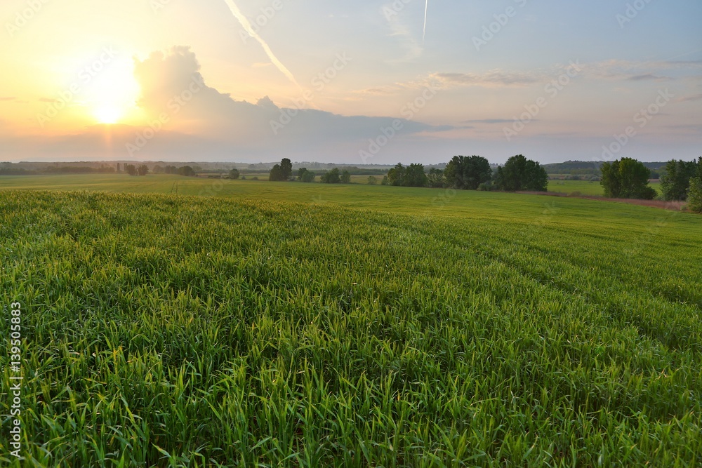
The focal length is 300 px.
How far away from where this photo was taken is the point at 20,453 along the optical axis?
186cm

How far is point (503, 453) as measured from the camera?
6.99 ft

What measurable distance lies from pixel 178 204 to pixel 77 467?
10644mm

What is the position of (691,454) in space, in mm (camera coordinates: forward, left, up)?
(2221, -2492, -1612)

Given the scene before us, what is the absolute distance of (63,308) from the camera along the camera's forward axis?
3480 mm

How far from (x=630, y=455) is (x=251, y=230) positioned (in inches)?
289

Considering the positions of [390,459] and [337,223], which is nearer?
[390,459]

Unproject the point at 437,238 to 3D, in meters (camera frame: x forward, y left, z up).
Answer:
(10.54, -3.01, -0.15)

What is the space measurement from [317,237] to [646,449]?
254 inches

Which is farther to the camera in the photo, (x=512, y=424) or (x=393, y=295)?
(x=393, y=295)

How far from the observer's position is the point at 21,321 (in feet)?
10.5

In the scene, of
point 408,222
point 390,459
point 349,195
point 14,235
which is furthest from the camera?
point 349,195

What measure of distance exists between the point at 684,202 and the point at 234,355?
106354mm

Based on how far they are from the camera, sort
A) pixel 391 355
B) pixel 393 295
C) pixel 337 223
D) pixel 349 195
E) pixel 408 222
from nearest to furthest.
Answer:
1. pixel 391 355
2. pixel 393 295
3. pixel 337 223
4. pixel 408 222
5. pixel 349 195

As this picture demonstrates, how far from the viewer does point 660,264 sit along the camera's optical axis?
1188 cm

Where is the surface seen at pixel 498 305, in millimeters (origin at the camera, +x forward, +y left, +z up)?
(4695, -2285, -1107)

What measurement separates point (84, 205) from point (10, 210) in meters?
1.51

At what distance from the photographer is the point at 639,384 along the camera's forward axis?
9.49 feet

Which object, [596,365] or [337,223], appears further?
[337,223]

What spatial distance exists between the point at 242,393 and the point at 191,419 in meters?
0.38

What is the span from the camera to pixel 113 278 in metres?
4.32

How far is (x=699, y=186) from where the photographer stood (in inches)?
2363

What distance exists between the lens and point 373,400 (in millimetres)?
2594
